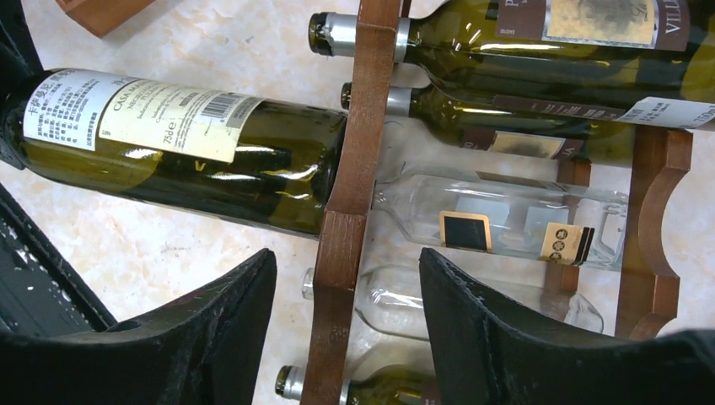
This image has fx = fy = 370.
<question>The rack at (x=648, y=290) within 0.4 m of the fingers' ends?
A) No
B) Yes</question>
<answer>B</answer>
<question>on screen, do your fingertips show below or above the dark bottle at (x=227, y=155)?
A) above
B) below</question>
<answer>B</answer>
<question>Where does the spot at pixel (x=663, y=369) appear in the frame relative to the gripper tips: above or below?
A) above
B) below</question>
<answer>B</answer>
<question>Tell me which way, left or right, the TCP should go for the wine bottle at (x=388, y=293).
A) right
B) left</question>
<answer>A</answer>
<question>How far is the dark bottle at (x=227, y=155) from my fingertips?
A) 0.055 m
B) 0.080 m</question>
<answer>B</answer>
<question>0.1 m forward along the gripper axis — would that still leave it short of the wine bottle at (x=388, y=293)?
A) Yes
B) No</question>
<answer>B</answer>
